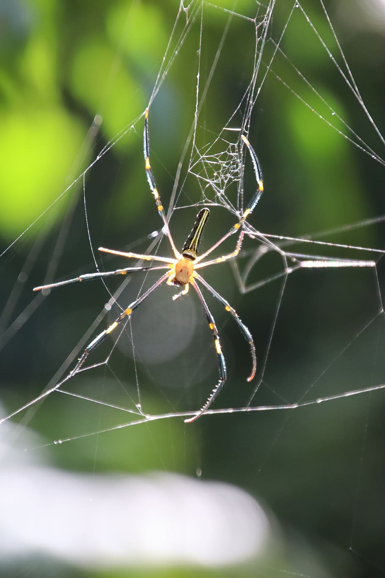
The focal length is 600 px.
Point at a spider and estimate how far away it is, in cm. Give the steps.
Location: (181, 272)
Endpoints: (185, 422), (241, 136)
Size in pixels = sqrt((241 - 185)^2 + (422 - 136)^2) = 291 px
True size ≈ 12.0 cm
Depth = focal length * true size / size in pixels = 600 * 12.0 / 291 = 24.7 cm
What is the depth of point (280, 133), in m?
0.255
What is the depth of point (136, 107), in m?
0.236
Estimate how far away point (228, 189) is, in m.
0.260
